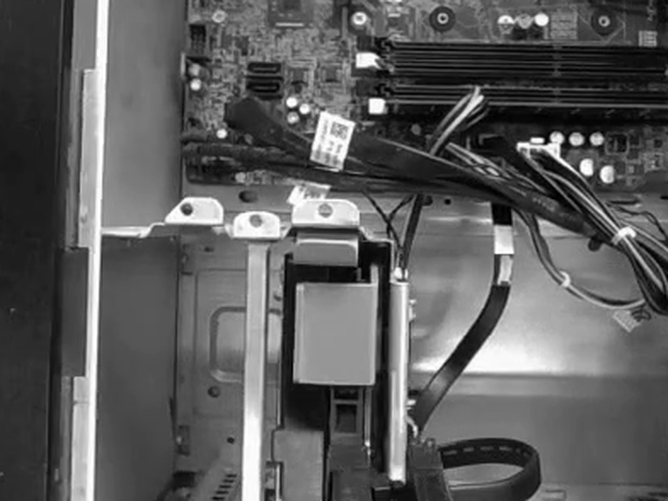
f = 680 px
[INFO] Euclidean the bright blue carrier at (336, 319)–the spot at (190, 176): 16.4 cm.
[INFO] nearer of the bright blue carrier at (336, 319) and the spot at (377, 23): The bright blue carrier at (336, 319).
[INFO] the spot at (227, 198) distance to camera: 32.5 cm.
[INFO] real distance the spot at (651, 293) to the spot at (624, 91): 10.3 cm.
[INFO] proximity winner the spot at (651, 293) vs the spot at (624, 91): The spot at (651, 293).
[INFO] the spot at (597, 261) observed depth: 32.4 cm.
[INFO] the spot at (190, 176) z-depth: 31.5 cm.
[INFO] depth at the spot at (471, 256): 32.9 cm.
